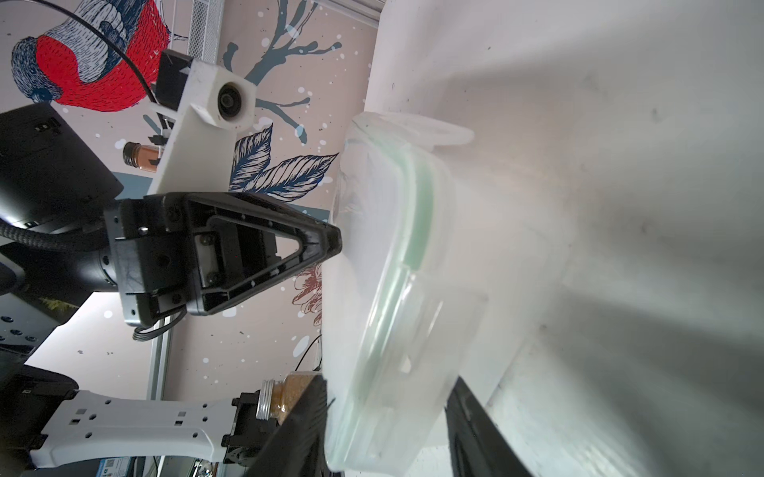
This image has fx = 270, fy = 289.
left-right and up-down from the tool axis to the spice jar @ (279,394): 13.4 cm to the left, 23.9 cm down
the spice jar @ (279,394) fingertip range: 31.9 cm
